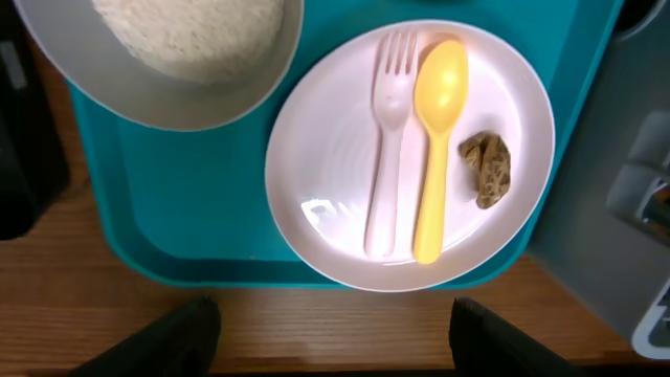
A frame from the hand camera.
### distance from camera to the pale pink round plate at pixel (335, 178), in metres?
0.234

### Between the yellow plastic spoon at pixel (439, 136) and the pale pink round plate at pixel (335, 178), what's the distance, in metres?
0.073

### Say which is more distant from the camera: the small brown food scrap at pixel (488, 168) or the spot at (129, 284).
spot at (129, 284)

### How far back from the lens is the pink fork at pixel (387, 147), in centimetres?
22.6

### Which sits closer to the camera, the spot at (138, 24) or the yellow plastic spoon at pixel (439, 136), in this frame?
spot at (138, 24)

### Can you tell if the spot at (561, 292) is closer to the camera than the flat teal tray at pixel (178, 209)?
No.

